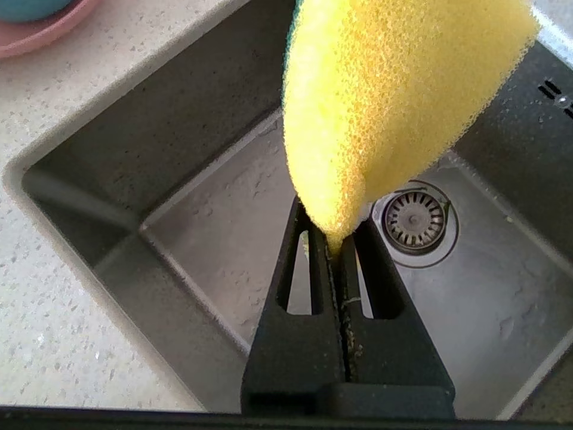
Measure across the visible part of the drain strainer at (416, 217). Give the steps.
Real span ≈ 8.8 cm
Edges: (395, 246), (433, 196)
Span in pixels = sqrt((433 - 395)^2 + (246 - 196)^2) = 63 px
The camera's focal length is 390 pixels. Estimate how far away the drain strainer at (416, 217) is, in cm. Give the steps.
Distance = focal length * real span / span in pixels = 390 * 8.8 / 63 = 54.5 cm
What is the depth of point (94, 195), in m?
0.39
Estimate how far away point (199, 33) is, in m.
0.33
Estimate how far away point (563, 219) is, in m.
0.46
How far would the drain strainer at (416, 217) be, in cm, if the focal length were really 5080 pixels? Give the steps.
Distance = focal length * real span / span in pixels = 5080 * 8.8 / 63 = 709.6 cm
